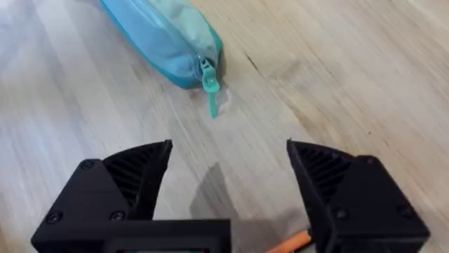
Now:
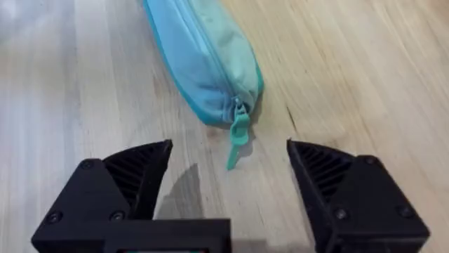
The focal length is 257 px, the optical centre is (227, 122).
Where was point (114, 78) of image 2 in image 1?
[100, 77]
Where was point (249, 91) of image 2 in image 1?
[207, 47]
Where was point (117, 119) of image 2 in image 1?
[114, 109]
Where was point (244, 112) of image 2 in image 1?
[209, 65]
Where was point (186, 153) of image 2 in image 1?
[177, 116]
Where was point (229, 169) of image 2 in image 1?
[213, 116]
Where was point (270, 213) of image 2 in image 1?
[254, 139]
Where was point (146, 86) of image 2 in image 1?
[129, 75]
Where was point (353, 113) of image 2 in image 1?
[300, 42]
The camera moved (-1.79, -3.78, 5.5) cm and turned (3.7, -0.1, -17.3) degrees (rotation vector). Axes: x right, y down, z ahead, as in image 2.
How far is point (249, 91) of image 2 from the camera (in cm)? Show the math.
Match in image 1: (207, 47)
Lens distortion: small
With the camera's turn undone = (207, 47) rotated by (-3.7, 0.1, 17.3) degrees = (228, 62)
Parallax in y = 62 - 91 = -29 px
Pixels from centre = 62 - 122 = -60 px
Depth = (focal length · move down - pixels from centre · move ahead) / parallax = (257 · (-3.78) - (-60) · 5.5) / (-29) = (-971.46 - (-330)) / (-29) = -641.46 / (-29) = 22.1 cm
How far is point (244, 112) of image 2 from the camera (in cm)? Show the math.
Match in image 1: (209, 65)
Lens distortion: small
With the camera's turn undone = (209, 65) rotated by (-3.7, 0.1, 17.3) degrees = (225, 79)
Parallax in y = 79 - 112 = -33 px
Pixels from centre = 79 - 122 = -43 px
Depth = (focal length · move down - pixels from centre · move ahead) / parallax = (257 · (-3.78) - (-43) · 5.5) / (-33) = (-971.46 - (-236.5)) / (-33) = -734.96 / (-33) = 22.3 cm
